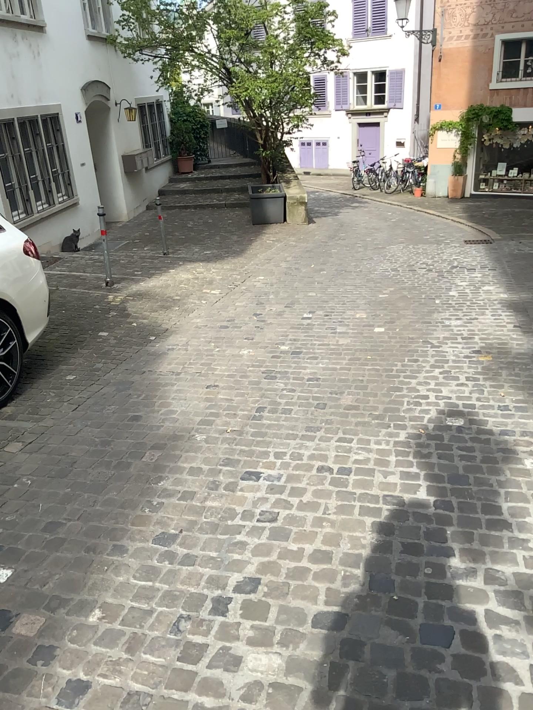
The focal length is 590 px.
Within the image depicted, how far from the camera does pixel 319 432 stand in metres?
3.19

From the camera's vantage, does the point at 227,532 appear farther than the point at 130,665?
Yes

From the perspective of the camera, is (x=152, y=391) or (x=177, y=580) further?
(x=152, y=391)

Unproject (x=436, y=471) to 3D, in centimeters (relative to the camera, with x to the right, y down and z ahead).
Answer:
(78, 57, 272)

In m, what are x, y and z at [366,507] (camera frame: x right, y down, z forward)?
(0.43, 0.68, 2.50)

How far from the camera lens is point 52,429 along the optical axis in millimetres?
3398

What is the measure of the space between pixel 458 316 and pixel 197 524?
3324mm

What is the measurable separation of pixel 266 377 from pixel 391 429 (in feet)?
3.61

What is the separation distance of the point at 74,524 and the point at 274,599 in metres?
0.98

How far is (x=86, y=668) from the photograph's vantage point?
5.89 ft

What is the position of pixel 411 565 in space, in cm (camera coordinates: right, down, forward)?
(53, 79, 213)

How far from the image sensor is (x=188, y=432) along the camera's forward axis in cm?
329

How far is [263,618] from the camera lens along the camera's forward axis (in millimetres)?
1940

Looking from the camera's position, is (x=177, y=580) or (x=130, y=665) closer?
(x=130, y=665)

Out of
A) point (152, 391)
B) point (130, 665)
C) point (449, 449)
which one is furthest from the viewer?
point (152, 391)

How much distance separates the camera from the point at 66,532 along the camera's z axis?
245 cm

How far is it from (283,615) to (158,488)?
3.29ft

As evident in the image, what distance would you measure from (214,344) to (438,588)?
2.99 metres

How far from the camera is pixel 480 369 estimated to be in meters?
3.89

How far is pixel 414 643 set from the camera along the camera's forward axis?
5.93 feet

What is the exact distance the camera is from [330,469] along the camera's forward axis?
2.82 meters

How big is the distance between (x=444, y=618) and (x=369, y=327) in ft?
10.3

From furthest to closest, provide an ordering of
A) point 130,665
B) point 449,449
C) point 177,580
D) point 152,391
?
point 152,391 → point 449,449 → point 177,580 → point 130,665
